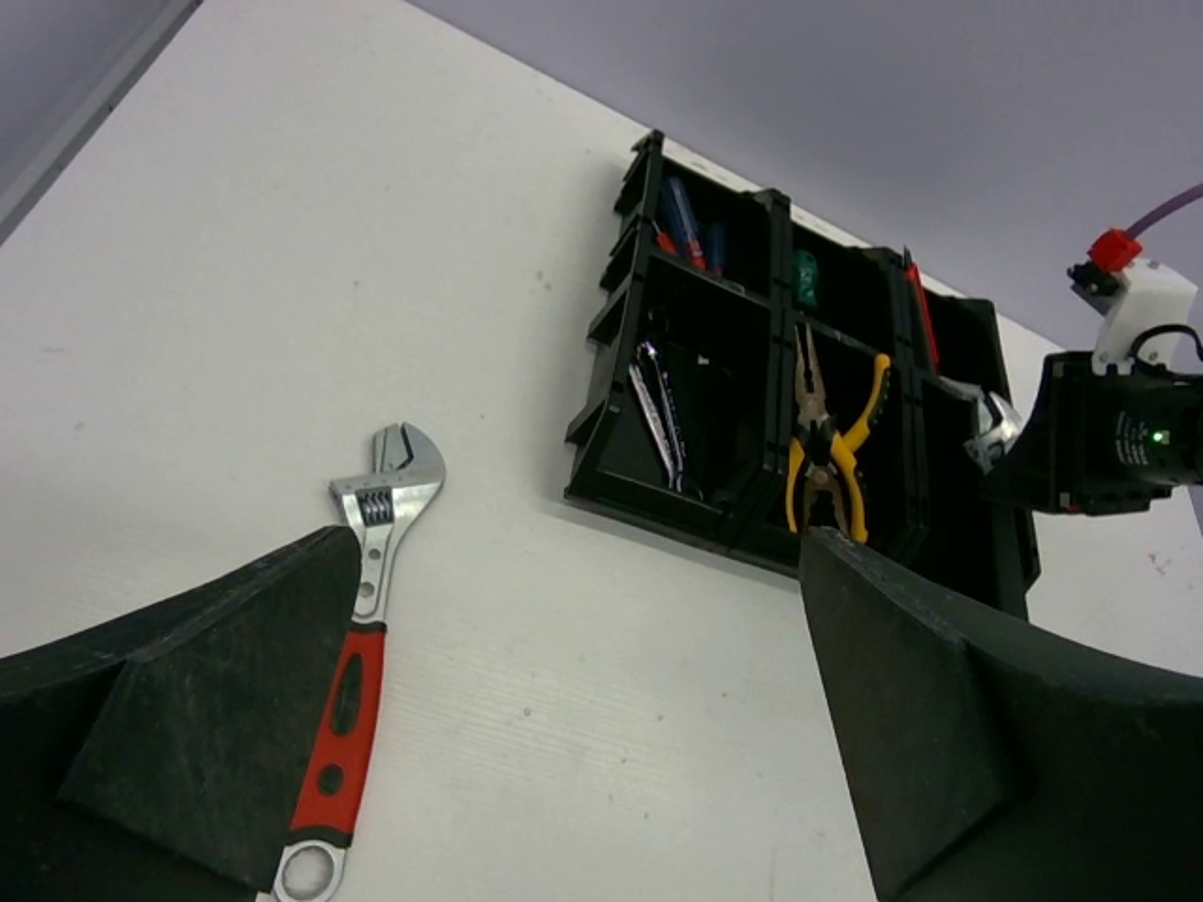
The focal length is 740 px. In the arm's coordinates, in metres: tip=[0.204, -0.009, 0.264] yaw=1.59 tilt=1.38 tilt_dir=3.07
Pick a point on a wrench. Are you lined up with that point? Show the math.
Wrench: at (382, 502)
Going straight down, the gripper lands at: (379, 721)
Offset right in the picture ≈ -0.014 m
Offset up in the picture ≈ 0.118 m
Picture right, in the arm's axes = (cos(yaw), sin(yaw)) = (cos(1.59), sin(1.59)) = (-0.019, 1.000)
Picture up, in the arm's axes = (-sin(yaw), cos(yaw)) = (-1.000, -0.019)
Move = offset right × picture right + offset up × picture up = -0.014 × (-0.019, 1.000) + 0.118 × (-1.000, -0.019) = (-0.118, -0.016) m
Target = tip + move = (0.204, -0.009) + (-0.118, -0.016) = (0.086, -0.025) m
Length of the move = √((-0.118)² + (-0.016)²) = 0.119 m
Lined up (within 0.02 m)? 0.119 ≥ 0.02, so no
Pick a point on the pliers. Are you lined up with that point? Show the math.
Pliers: at (820, 450)
Going straight down, the gripper lands at: (379, 721)
Offset right in the picture ≈ 0.280 m
Offset up in the picture ≈ 0.197 m
Picture right, in the arm's axes = (cos(yaw), sin(yaw)) = (cos(1.59), sin(1.59)) = (-0.019, 1.000)
Picture up, in the arm's axes = (-sin(yaw), cos(yaw)) = (-1.000, -0.019)
Move = offset right × picture right + offset up × picture up = 0.280 × (-0.019, 1.000) + 0.197 × (-1.000, -0.019) = (-0.202, 0.276) m
Target = tip + move = (0.204, -0.009) + (-0.202, 0.276) = (0.002, 0.267) m
Length of the move = √((-0.202)² + 0.276²) = 0.342 m
Lined up (within 0.02 m)? 0.342 ≥ 0.02, so no
